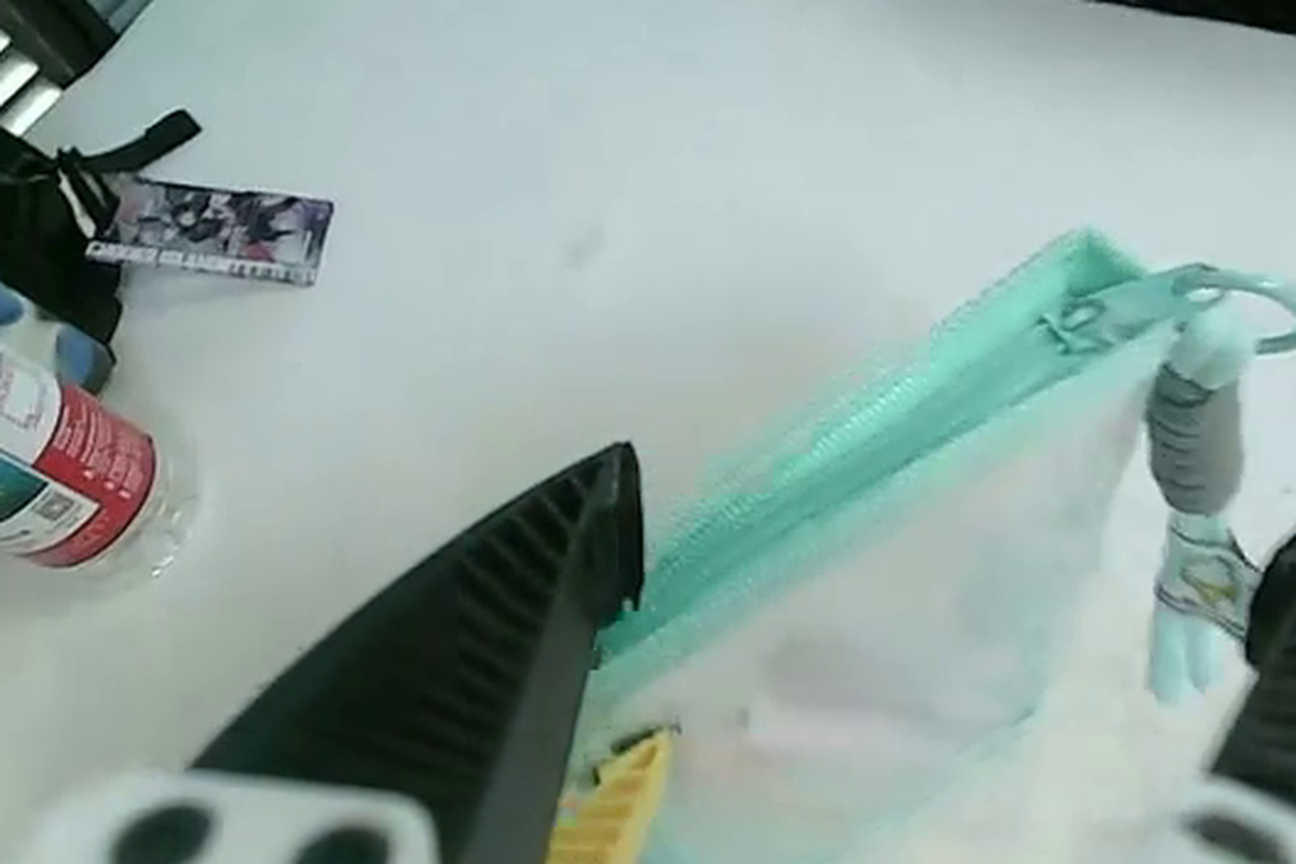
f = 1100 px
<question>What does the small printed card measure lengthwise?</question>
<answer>108 mm</answer>
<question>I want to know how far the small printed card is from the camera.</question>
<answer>544 mm</answer>
